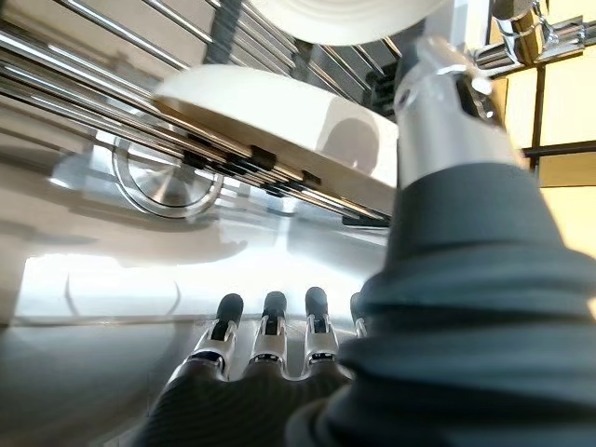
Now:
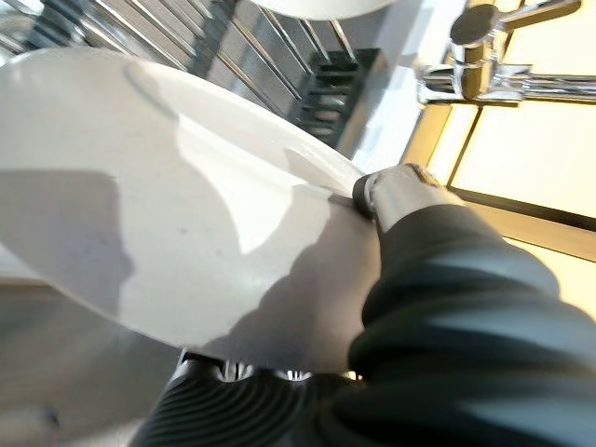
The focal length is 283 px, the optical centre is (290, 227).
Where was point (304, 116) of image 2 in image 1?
hidden
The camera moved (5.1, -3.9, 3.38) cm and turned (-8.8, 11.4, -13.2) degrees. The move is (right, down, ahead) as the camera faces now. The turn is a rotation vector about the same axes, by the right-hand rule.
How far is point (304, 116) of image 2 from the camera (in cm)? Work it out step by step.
Match in image 1: hidden, so can't triangulate
Depth by eye ≈ 31.0 cm
